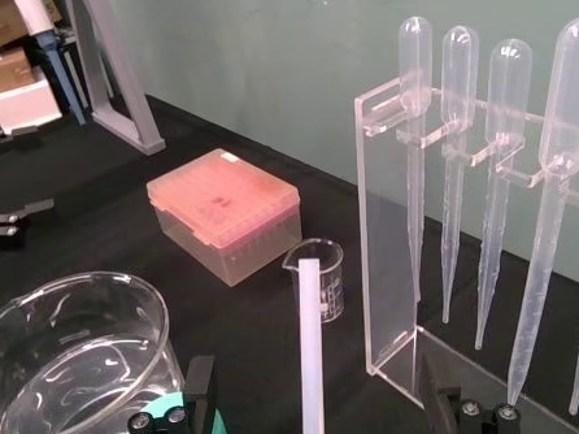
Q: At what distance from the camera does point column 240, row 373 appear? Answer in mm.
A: About 344 mm.
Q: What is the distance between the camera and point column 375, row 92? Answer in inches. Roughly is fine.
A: Looks like 9 in.
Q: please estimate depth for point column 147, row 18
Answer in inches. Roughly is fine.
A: Looks like 49 in.
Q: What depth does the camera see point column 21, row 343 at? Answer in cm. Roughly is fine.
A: Looks like 25 cm.
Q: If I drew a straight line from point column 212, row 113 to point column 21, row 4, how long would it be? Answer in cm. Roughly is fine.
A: Approximately 75 cm.
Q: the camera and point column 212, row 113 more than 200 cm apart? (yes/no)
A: No.
